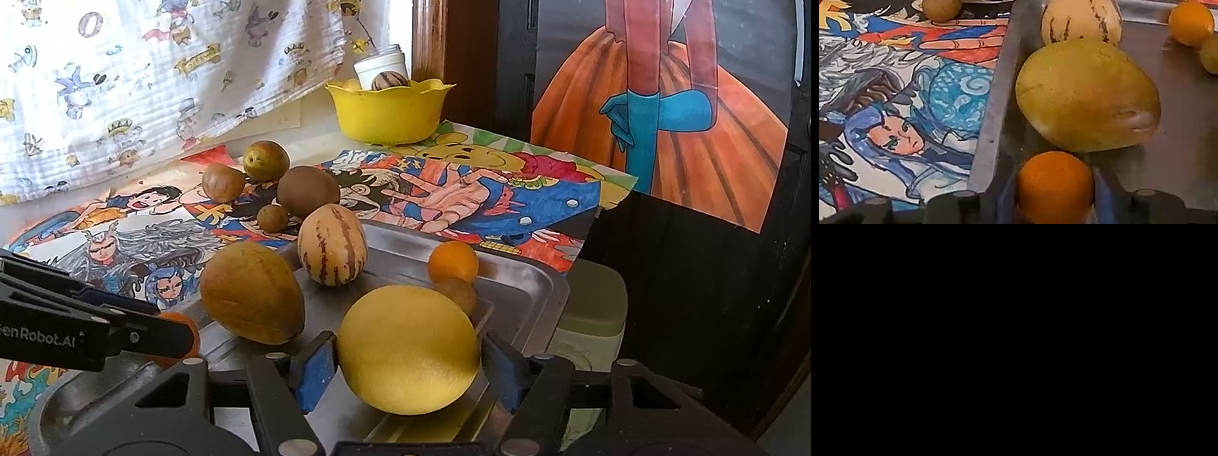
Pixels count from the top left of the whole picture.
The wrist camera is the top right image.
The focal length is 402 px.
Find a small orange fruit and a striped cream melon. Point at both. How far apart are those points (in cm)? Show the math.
Small orange fruit: pixel (1054, 189), depth ≈ 13.3 cm
Striped cream melon: pixel (1082, 20), depth ≈ 22.9 cm
Gap across the image ≈ 7.2 cm
Depth gap = 22.9 - 13.3 = 9.6 cm
Distance = sqrt(gap across the image^2 + depth gap^2) = sqrt(7.2^2 + 9.6^2) = 12.0 cm
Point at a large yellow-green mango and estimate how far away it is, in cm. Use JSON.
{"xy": [1086, 95], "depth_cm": 17.2}
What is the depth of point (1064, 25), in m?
0.232
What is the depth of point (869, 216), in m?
0.082
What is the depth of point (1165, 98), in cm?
23.8
